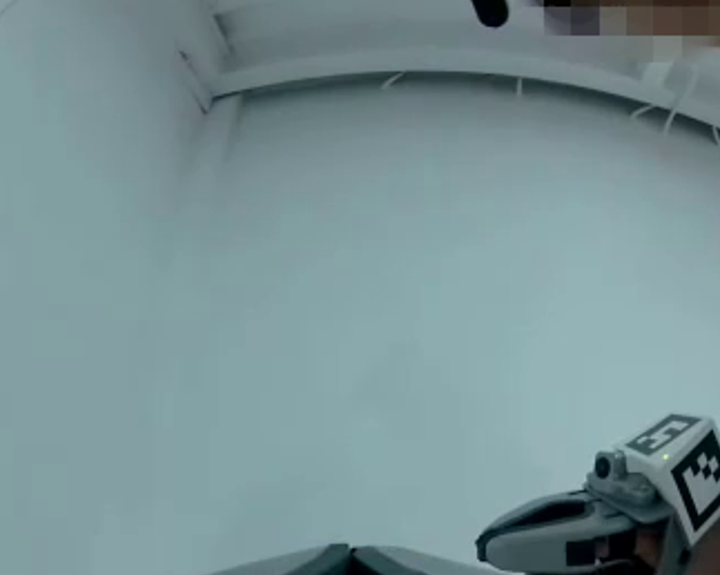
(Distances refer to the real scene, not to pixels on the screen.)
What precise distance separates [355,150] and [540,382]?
1123 millimetres

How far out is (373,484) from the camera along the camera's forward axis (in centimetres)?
84.1

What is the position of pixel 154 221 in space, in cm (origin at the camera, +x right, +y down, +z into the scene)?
(-80.1, -29.9, 126.1)

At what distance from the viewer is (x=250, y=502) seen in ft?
2.758

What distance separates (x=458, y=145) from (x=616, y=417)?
1166 millimetres

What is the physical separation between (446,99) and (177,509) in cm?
198.6

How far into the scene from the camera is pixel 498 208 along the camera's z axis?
123.7 centimetres

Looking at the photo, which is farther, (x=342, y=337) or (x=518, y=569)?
(x=342, y=337)

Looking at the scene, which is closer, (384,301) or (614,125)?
(384,301)

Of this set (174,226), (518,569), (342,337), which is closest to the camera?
(518,569)

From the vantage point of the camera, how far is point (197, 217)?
4.412 feet

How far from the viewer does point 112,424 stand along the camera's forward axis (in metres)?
0.894

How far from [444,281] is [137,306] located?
1083 millimetres

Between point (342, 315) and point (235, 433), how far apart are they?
51.5cm

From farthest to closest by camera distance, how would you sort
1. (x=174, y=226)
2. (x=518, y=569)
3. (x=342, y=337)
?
1. (x=174, y=226)
2. (x=342, y=337)
3. (x=518, y=569)

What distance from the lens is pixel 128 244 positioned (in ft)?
3.526

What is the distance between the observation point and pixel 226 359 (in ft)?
3.477

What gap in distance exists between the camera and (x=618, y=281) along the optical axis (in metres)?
1.073

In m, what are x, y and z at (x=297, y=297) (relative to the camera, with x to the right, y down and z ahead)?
(-0.209, 0.030, 1.138)

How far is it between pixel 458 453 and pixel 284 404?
1.805ft

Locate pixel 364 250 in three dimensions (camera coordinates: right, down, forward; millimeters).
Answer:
(15, -128, 1197)

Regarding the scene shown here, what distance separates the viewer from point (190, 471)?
2.936ft

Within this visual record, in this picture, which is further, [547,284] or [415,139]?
[415,139]
